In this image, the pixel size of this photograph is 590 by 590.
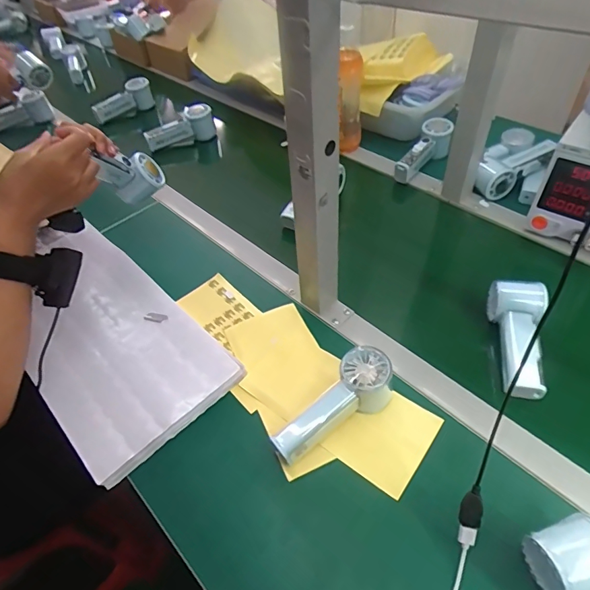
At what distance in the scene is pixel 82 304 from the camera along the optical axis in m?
0.53

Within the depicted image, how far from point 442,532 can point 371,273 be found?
3.798ft

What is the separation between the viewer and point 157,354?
1.860ft

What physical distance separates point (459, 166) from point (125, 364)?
1.967ft

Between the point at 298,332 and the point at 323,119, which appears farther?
the point at 298,332

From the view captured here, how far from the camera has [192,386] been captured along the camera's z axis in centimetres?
53.0

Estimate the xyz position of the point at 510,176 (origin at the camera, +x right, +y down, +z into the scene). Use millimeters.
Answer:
(368, -202, 731)

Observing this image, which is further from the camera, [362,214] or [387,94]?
[362,214]

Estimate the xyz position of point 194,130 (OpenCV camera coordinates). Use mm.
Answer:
(-231, -376, 979)

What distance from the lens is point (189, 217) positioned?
0.88 meters

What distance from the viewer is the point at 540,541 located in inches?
14.12

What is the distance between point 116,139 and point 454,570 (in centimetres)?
119.6

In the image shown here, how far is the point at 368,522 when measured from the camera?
421 millimetres

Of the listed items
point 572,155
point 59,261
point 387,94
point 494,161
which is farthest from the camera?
point 387,94

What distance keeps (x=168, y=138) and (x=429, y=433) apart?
82.8 centimetres

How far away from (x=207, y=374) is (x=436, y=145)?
62.1 cm

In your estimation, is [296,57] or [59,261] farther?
[59,261]

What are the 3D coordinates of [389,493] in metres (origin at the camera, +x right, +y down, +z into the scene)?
(0.096, 0.201, 0.433)

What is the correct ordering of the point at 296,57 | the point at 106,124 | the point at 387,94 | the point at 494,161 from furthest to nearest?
1. the point at 106,124
2. the point at 387,94
3. the point at 494,161
4. the point at 296,57

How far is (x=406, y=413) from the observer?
48.5cm

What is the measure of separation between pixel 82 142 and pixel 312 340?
0.36 meters

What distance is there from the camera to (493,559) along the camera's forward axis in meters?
0.49

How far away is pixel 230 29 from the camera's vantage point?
4.115ft
